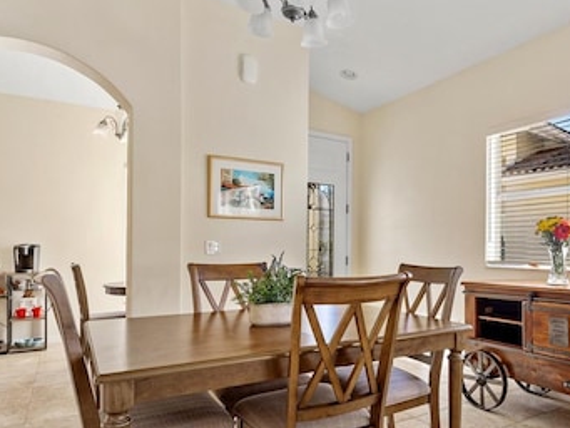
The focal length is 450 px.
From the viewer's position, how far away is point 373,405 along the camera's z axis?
1.65m

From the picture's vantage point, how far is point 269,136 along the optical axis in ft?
13.5

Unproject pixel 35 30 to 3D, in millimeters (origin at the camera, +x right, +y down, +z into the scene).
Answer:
(-1550, -1153, 3290)

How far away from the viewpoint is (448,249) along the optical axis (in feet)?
13.6

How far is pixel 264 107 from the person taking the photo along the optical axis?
13.5ft

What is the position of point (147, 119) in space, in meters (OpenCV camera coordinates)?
(-0.97, -0.68, 3.59)

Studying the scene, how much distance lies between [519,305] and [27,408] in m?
3.42

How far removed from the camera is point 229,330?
78.5 inches

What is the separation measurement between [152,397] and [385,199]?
4002mm

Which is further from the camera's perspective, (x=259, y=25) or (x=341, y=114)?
(x=341, y=114)

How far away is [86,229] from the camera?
550 centimetres

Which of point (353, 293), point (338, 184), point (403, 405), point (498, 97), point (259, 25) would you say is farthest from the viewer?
point (338, 184)

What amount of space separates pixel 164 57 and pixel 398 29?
6.22ft

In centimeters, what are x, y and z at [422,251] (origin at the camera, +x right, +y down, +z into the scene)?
(143, 39, 447)

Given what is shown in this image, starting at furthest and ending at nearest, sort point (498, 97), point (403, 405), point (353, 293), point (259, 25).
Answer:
point (498, 97), point (259, 25), point (403, 405), point (353, 293)

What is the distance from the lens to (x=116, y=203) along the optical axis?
222 inches

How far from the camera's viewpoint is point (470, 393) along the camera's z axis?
304cm

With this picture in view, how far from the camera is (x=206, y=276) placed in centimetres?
276

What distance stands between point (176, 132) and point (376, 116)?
2526 millimetres

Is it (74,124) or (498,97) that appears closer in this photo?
(498,97)

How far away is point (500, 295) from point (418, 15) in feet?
7.49

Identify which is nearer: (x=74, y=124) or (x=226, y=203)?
(x=226, y=203)

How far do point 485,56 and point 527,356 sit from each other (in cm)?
255
